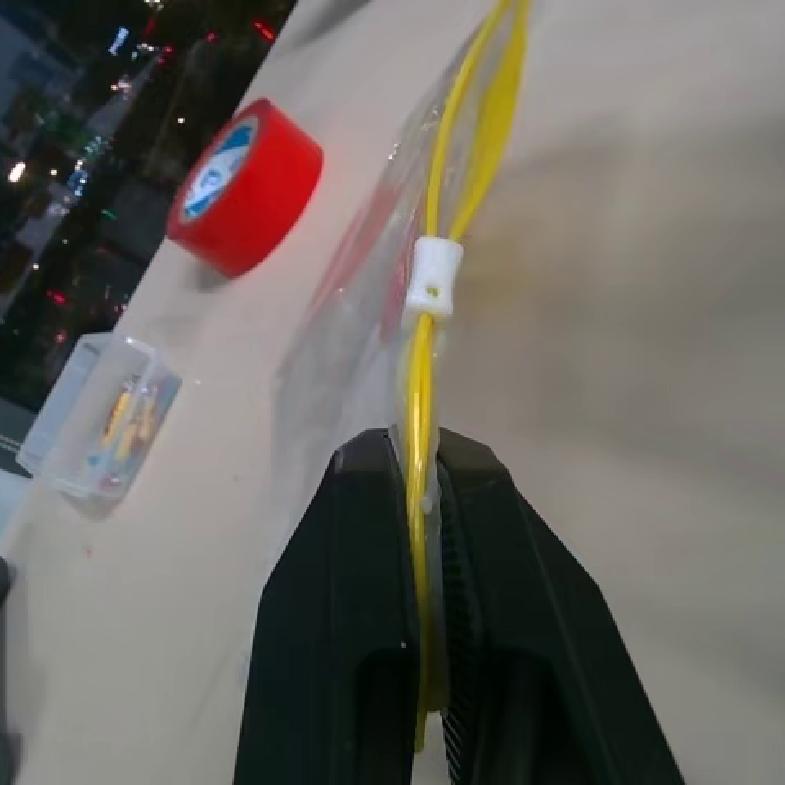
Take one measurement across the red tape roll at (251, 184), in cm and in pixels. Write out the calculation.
Physical size ~ 9.9 cm
Edges: (197, 256), (295, 127)
Size in the image = sqrt((295 - 197)**2 + (256 - 127)**2) = 162 px
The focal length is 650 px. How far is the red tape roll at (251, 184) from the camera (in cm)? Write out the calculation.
Depth = focal length * physical size / size in the image = 650 * 9.9 / 162 = 39.7 cm
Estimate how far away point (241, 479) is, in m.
0.292
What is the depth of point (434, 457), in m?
0.078
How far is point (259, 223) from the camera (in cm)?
38.5
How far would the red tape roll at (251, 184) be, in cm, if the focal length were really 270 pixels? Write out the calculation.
Depth = focal length * physical size / size in the image = 270 * 9.9 / 162 = 16.5 cm
